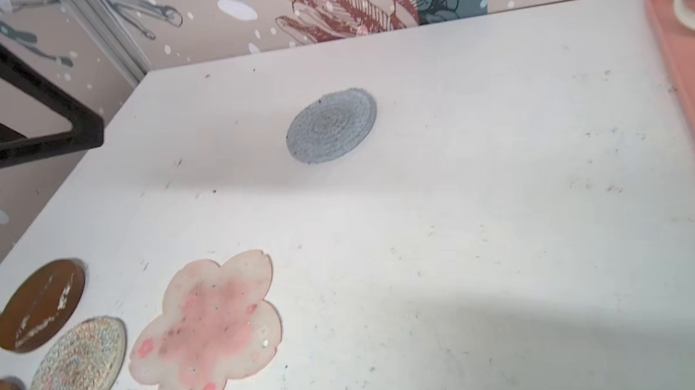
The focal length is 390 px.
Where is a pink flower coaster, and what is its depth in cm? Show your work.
Pixel: (210, 337)
Endpoints: (143, 384), (273, 276)
Span in the image = √((273 − 143)² + (384 − 276)²) = 169 px
Real span ≈ 14.5 cm
Distance = focal length × real span ÷ span in the image = 390 × 14.5 ÷ 169 = 33.5 cm
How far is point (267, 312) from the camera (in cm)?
33.8
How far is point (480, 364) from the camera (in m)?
0.259
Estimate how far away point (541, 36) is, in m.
0.403
